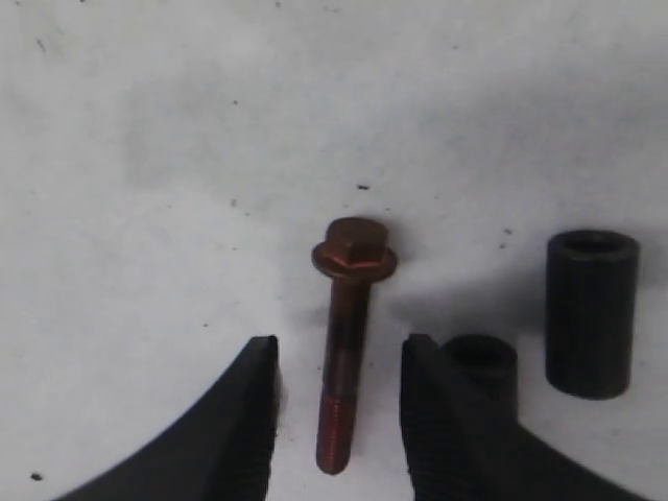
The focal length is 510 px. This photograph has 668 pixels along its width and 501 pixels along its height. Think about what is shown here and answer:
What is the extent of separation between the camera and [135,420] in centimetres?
16.7

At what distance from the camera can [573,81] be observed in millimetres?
114

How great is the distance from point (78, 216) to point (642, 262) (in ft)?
0.492

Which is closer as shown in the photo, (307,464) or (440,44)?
(440,44)

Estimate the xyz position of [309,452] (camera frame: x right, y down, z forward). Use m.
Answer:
(-0.009, 0.069, 0.157)

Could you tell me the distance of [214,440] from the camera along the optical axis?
0.073m

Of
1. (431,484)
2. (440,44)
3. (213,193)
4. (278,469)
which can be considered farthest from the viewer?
(278,469)

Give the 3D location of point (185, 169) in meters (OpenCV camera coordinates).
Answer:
(-0.042, -0.016, 0.138)

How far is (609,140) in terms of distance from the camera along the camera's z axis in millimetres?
116

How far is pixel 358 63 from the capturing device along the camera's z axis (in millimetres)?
122

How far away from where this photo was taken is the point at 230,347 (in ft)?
0.498

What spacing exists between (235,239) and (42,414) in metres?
0.099

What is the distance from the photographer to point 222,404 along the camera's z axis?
0.083 metres

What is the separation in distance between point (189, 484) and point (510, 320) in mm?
94

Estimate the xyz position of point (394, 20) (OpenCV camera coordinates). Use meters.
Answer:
(0.012, -0.047, 0.117)

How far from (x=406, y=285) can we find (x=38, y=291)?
0.373ft

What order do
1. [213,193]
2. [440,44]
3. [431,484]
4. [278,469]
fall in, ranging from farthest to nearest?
[278,469] → [213,193] → [440,44] → [431,484]

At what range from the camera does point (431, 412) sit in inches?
3.43

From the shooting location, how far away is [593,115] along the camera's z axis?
0.377ft

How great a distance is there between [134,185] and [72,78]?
0.104 feet

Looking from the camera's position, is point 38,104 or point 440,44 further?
point 38,104

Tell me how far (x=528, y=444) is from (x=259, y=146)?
0.092m

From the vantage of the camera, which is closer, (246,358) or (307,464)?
(246,358)
